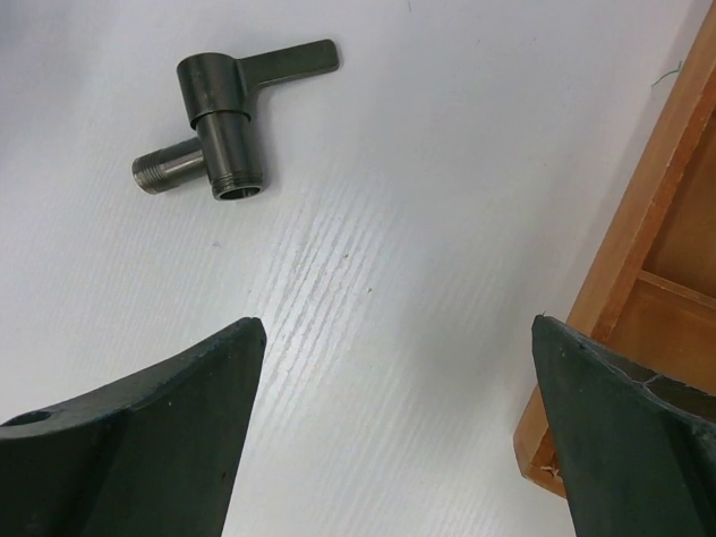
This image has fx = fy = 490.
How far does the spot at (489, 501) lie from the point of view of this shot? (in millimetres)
227 mm.
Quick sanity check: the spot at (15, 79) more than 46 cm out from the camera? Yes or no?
No.
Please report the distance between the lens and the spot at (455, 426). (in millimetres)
Depth: 231 mm.
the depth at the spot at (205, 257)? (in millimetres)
Its depth is about 263 mm.
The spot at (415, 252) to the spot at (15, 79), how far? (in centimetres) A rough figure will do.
About 25 cm, straight-line.
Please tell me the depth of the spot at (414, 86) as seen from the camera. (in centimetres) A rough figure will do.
Estimated at 24 cm.
